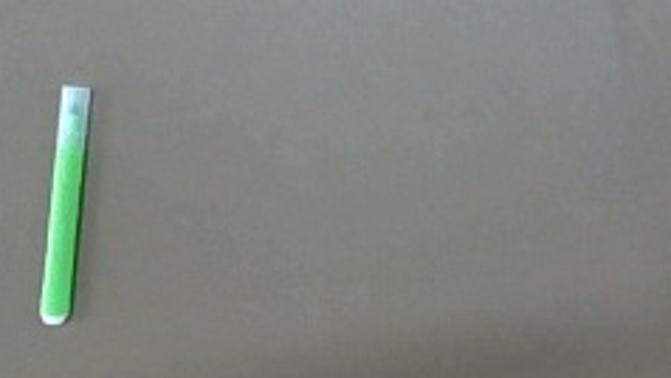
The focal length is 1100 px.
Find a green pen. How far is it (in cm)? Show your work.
Pixel: (80, 100)
Edge pixels: (54, 324), (78, 85)
Size in the image = sqrt((78 - 54)**2 + (324 - 85)**2) = 240 px
Actual size ~ 13.2 cm
Distance = focal length * actual size / size in the image = 1100 * 13.2 / 240 = 60.5 cm
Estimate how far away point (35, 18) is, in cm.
59.8
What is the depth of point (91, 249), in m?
0.605
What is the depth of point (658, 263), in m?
0.582
